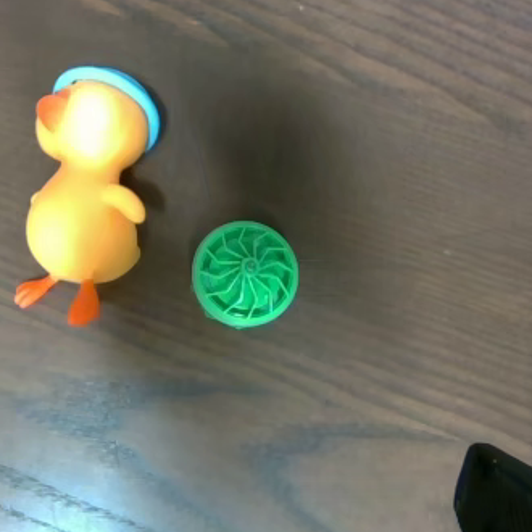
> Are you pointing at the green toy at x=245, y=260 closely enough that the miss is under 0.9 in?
No
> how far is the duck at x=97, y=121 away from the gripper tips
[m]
0.183 m
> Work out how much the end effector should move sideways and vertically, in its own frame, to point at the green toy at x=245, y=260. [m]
Right 0.022 m, down 0.026 m
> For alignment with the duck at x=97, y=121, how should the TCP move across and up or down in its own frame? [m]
Left 0.046 m, up 0.035 m
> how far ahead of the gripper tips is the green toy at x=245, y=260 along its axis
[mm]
158 mm
